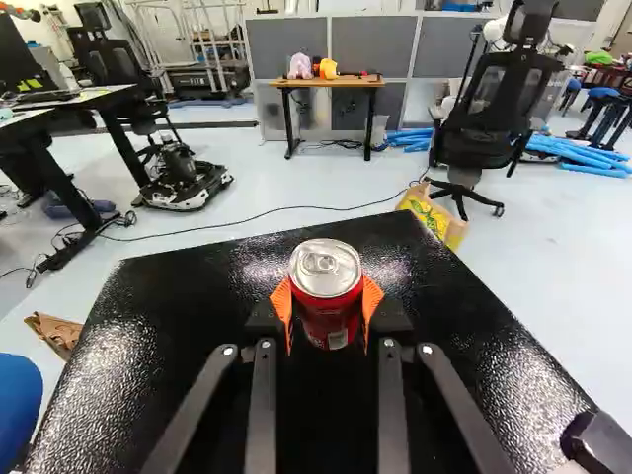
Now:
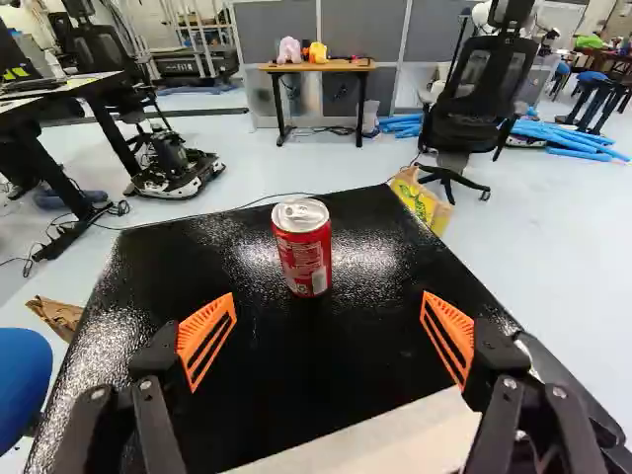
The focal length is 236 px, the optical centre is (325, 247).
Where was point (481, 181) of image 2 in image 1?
[493, 196]
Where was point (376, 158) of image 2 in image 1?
[385, 172]
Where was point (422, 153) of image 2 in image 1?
[431, 167]
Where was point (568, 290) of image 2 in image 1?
[590, 315]
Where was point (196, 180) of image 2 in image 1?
[203, 192]
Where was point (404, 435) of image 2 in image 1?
out of view
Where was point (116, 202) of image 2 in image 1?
[123, 213]
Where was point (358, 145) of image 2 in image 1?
[367, 159]
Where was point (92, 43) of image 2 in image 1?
[107, 57]
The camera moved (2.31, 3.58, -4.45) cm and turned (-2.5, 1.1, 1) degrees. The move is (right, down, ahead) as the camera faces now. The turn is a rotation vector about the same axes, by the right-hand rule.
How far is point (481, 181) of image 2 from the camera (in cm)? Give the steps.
Match in image 1: (493, 196)
Lens distortion: small
Corrected for the turn = (493, 196) rotated by (2.5, -1.1, -1) degrees = (487, 183)
Shift in x = 487 - 481 = 6 px, too small to triangulate
Depth by eye ≈ 202.4 cm
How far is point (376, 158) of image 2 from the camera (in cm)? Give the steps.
Match in image 1: (385, 172)
Lens distortion: small
Corrected for the turn = (385, 172) rotated by (2.5, -1.1, -1) degrees = (380, 160)
Shift in x = 380 - 376 = 4 px, too small to triangulate
Depth by eye ≈ 234.8 cm
